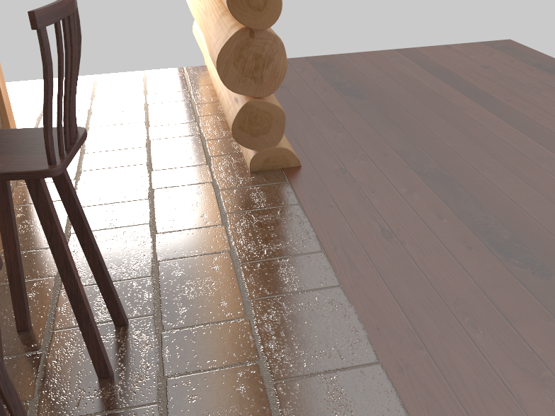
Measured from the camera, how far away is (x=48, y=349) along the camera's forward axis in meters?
2.49

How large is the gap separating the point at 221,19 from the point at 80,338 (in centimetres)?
222

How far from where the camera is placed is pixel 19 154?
6.68 ft

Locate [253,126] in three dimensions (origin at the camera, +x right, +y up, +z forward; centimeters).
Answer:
(-14, 49, 378)

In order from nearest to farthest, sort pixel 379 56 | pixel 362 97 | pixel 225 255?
pixel 225 255, pixel 362 97, pixel 379 56

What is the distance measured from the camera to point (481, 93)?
511 centimetres

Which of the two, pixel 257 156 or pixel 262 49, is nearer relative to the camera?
pixel 262 49

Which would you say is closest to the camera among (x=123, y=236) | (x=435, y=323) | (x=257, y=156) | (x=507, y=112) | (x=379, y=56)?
(x=435, y=323)

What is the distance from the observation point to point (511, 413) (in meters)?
2.09

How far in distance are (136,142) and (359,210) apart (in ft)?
5.97

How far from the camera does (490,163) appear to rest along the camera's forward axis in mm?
3886

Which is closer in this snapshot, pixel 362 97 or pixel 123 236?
pixel 123 236

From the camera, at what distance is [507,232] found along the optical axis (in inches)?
123

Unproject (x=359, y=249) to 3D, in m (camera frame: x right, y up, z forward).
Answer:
(0.40, -0.20, 3.05)

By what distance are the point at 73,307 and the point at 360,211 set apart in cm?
169

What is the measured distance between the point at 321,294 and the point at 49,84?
1.45 meters

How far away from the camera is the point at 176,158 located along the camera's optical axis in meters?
4.15

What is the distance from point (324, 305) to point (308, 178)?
1276mm

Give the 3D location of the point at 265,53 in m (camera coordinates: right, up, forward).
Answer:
(-0.07, 0.88, 3.59)

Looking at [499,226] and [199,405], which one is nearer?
[199,405]

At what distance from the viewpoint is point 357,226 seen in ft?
10.7

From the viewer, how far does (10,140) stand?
215cm

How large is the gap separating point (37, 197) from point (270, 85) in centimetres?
193
